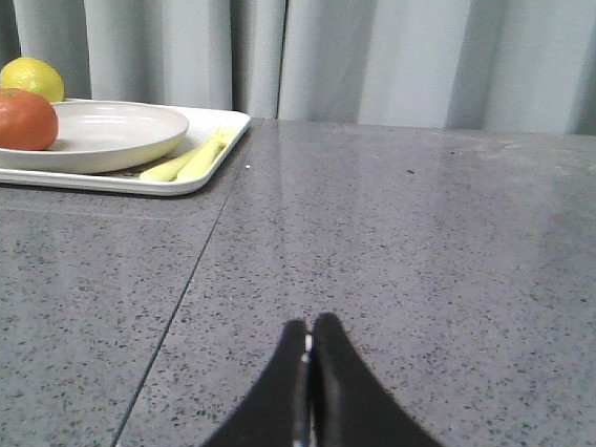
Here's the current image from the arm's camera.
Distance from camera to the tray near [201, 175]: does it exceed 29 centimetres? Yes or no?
yes
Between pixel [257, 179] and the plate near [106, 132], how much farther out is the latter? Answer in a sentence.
Subtracting the depth of pixel [257, 179] from that of the plate near [106, 132] gives 10.0 centimetres.
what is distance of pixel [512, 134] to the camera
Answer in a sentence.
The distance from the camera to pixel [512, 134] is 65.6 centimetres.
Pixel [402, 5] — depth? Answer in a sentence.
From where the picture was taken, pixel [402, 5] is about 63.8 centimetres away.
